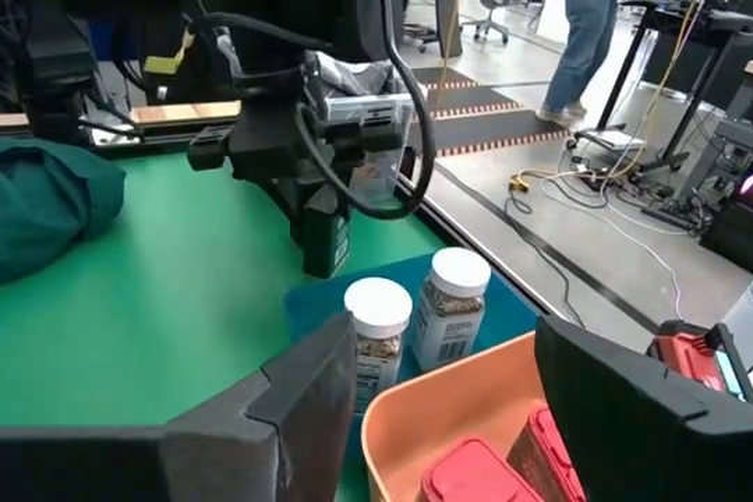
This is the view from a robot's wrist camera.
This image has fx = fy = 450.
You're trying to reach the blue bin at x=311, y=310. Move left or right?
A: left
B: right
A
How far ahead along the tool axis is the blue bin at x=311, y=310 from the TCP?
A: 71 cm
B: 34 cm
C: 49 cm
D: 24 cm
D
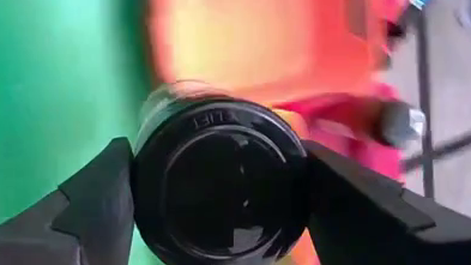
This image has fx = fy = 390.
You're trying to reach the black cap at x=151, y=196. Move left or right?
A: right
B: left
B
